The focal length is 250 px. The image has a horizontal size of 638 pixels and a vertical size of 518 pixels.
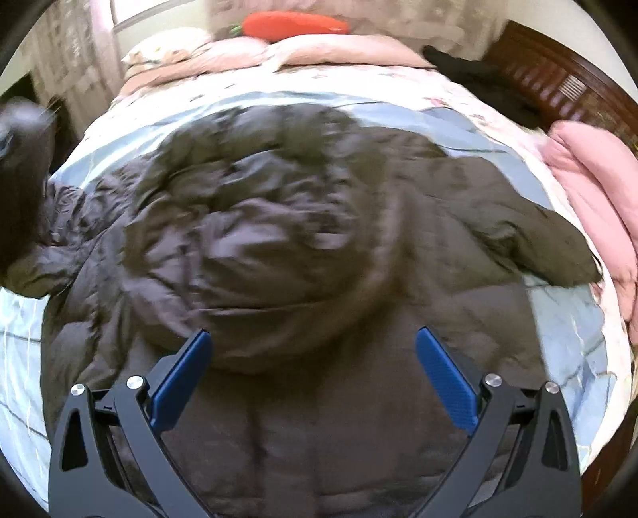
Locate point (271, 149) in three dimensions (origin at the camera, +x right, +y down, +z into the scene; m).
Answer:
(-0.049, -0.125, 0.253)

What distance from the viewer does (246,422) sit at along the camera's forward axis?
0.515 ft

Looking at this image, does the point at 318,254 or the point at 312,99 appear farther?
the point at 312,99

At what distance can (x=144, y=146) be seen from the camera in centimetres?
37.8

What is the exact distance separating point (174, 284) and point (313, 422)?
6.32 inches

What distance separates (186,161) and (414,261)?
0.271 metres

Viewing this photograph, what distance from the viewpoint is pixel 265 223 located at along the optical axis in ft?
0.573

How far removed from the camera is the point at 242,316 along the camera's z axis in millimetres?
164

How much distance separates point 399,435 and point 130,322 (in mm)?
262

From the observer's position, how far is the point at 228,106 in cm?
45.7

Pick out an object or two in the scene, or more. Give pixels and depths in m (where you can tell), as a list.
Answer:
- bunched jacket [319, 238]: 0.177 m
- bed [558, 339]

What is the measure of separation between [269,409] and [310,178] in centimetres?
21.5

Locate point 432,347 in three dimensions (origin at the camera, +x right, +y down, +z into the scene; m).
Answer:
(0.049, 0.036, 0.090)

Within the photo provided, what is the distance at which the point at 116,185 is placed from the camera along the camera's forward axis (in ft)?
0.883

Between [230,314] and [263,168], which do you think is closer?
[230,314]

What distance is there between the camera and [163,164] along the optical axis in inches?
8.85

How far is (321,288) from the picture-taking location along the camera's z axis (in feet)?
0.579

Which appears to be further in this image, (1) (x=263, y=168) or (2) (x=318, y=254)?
(1) (x=263, y=168)
